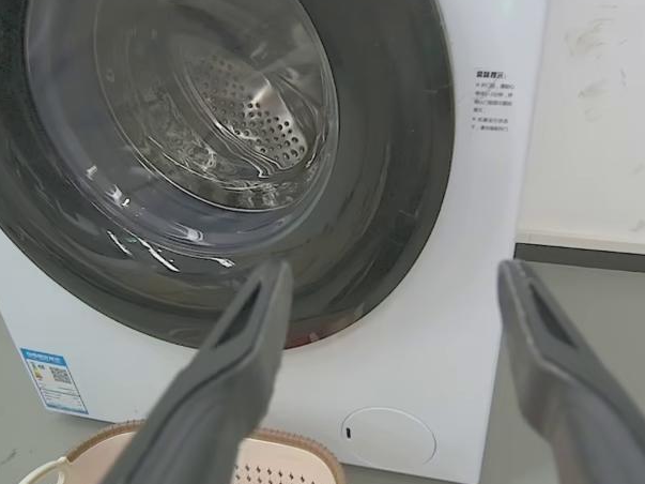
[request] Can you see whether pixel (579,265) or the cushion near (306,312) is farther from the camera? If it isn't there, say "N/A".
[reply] N/A
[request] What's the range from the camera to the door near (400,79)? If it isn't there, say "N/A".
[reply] ~38.1cm
